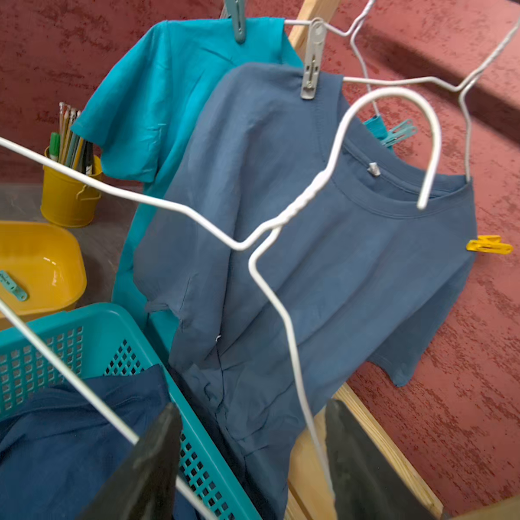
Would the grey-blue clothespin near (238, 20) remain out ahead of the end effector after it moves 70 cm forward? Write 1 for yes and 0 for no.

0

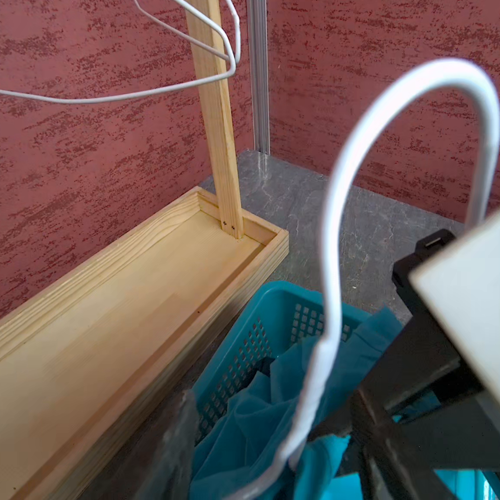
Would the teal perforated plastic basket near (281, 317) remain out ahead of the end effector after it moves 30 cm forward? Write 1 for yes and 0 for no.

0

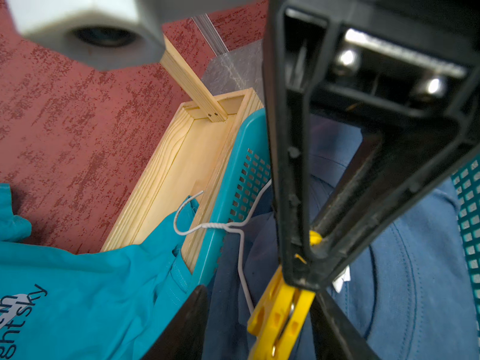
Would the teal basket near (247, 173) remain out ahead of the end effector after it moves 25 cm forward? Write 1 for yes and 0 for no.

0

